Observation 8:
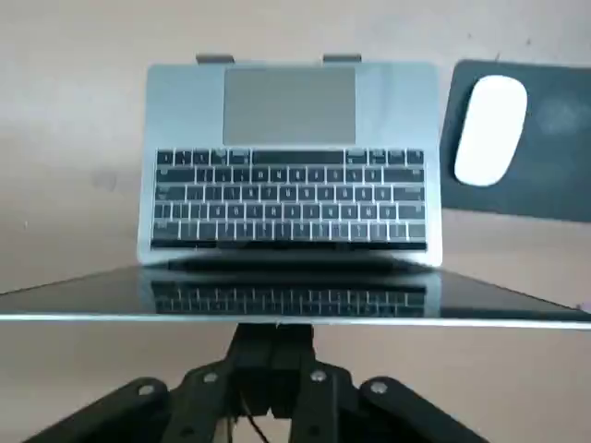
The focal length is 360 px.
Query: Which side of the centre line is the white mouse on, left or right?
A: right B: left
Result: A
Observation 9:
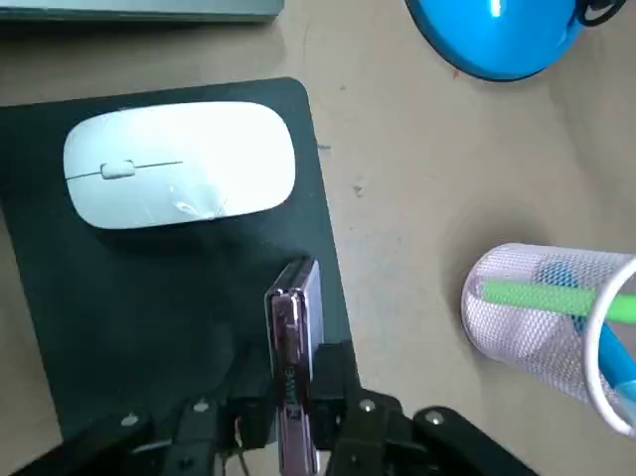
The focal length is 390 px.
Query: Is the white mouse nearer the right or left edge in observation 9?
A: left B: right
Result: A
